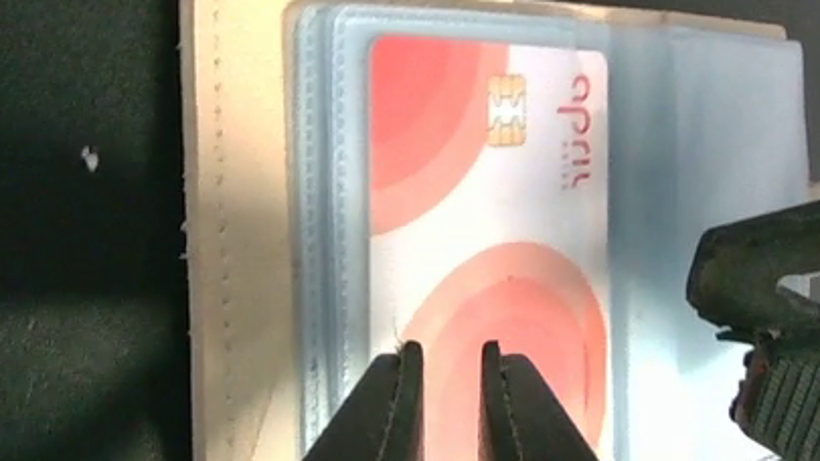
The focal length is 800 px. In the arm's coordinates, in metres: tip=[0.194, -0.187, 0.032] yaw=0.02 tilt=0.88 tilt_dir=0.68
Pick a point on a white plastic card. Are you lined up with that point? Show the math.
White plastic card: pixel (484, 215)
Where the gripper would land if lowered straight down: (357, 362)
Offset right in the image: about 0.023 m
Offset up in the image: about 0.020 m
Image right, in the arm's axes = (cos(yaw), sin(yaw)) = (cos(0.02), sin(0.02)) = (1.000, 0.020)
Image up, in the arm's axes = (-sin(yaw), cos(yaw)) = (-0.020, 1.000)
Move = offset right * image right + offset up * image up = 0.023 * (1.000, 0.020) + 0.020 * (-0.020, 1.000) = (0.023, 0.020) m
Target = tip + move = (0.194, -0.187) + (0.023, 0.020) = (0.217, -0.167) m
Length of the move = sqrt(0.023^2 + 0.020^2) = 0.030 m
Lined up (within 0.02 m)? 0.030 >= 0.02, so no
